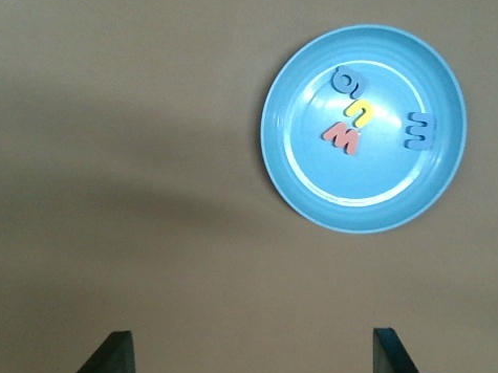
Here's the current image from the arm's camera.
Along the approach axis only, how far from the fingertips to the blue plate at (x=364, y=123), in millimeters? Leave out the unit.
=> 251
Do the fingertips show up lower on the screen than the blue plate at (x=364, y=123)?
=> yes
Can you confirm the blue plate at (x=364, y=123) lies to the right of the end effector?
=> yes
